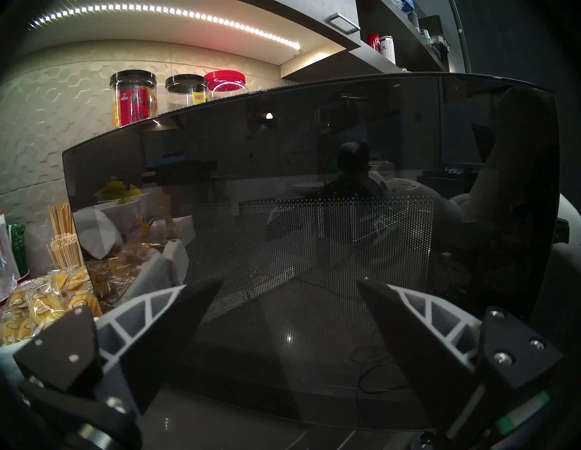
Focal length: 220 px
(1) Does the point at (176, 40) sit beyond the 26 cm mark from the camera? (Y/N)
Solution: Y
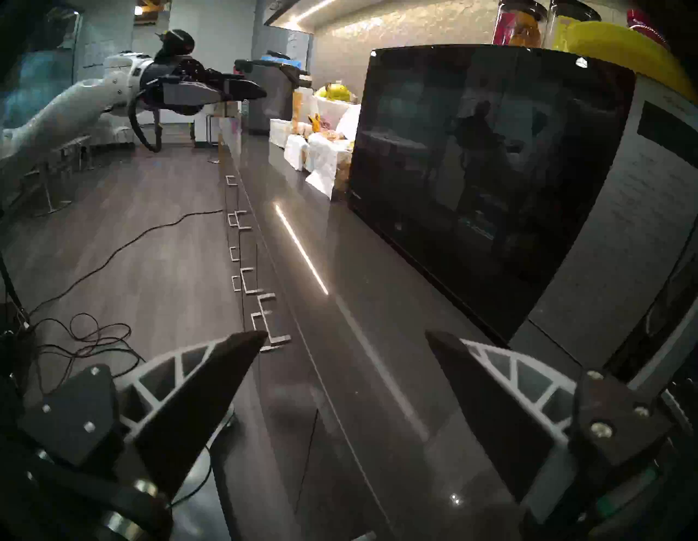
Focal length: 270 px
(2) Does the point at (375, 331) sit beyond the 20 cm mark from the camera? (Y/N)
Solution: Y
